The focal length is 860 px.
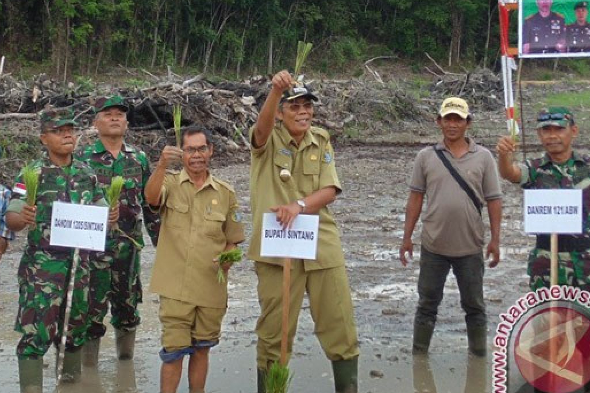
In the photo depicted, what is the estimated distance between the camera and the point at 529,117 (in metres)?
25.7

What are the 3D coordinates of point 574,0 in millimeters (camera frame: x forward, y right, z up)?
(6716, 2181, 1535)

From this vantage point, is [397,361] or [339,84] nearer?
[397,361]

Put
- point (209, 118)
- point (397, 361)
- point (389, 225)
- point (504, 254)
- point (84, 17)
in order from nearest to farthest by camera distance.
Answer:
1. point (397, 361)
2. point (504, 254)
3. point (389, 225)
4. point (209, 118)
5. point (84, 17)

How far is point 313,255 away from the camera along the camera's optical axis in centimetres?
492

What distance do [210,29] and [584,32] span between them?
3485 cm

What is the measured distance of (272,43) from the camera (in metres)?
43.4

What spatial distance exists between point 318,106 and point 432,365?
15.4 m

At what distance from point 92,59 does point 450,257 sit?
3266 centimetres

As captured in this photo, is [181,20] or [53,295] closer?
[53,295]

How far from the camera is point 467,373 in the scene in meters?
5.94

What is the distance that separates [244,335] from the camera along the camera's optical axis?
682 centimetres

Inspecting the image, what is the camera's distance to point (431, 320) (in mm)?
6197

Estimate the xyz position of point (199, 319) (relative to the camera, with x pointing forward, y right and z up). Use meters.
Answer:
(5.13, -0.57, -0.74)

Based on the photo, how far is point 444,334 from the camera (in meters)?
6.85

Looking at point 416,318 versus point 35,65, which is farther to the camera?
point 35,65

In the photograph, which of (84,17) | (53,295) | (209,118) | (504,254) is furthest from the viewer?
(84,17)

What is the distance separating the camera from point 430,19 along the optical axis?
163ft

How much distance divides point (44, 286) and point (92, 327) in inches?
34.4

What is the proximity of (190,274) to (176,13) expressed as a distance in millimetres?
36023

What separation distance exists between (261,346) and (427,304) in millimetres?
1456

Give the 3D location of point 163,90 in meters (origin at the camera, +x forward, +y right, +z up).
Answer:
(17.93, -2.76, 2.22)

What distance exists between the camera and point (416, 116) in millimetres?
24470
